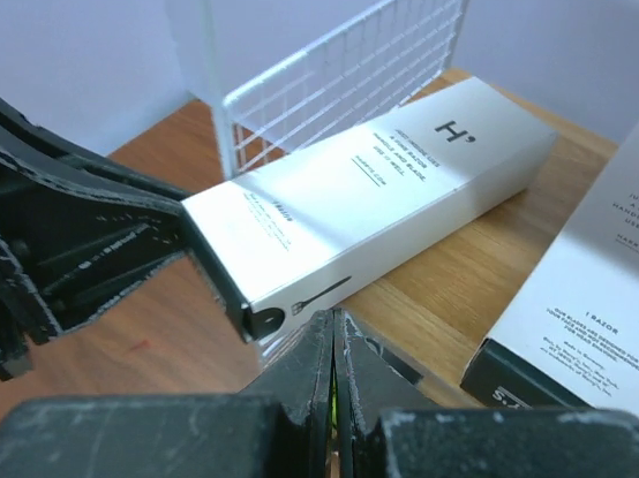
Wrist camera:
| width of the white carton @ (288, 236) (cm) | 6.3 |
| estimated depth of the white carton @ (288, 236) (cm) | 16.8 |
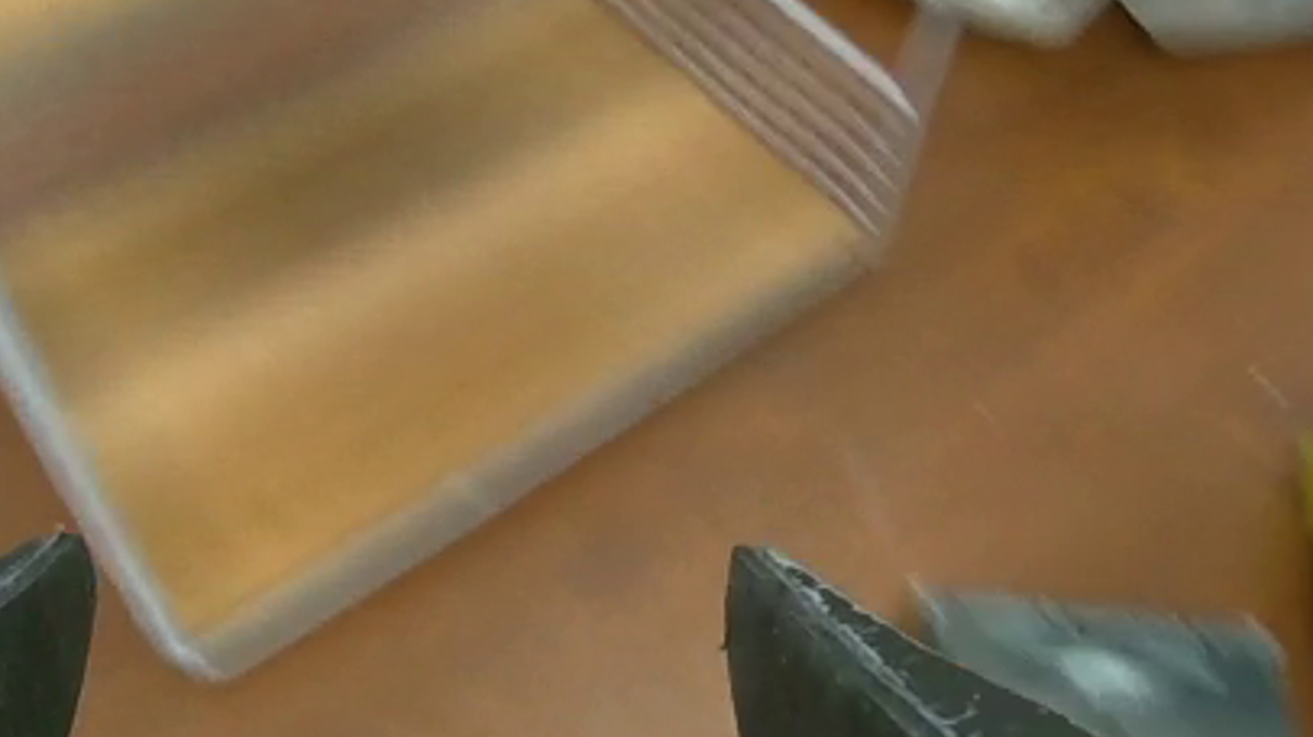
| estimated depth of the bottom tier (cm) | 46.0 |
